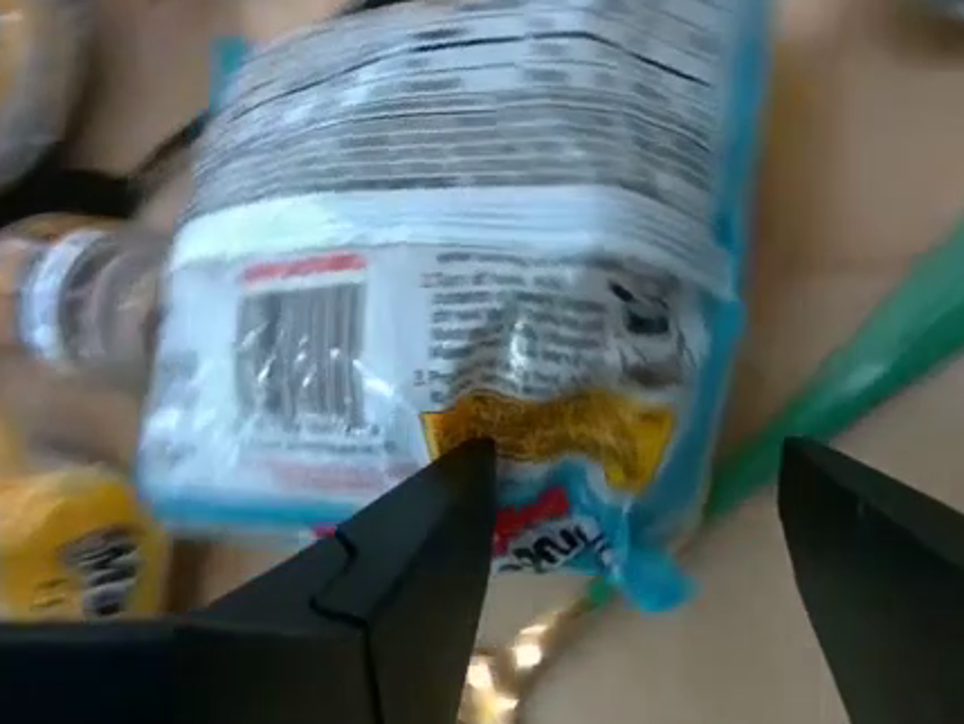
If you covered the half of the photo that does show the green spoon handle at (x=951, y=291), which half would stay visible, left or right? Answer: left
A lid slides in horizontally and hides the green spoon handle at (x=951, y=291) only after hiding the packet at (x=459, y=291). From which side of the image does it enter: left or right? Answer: left
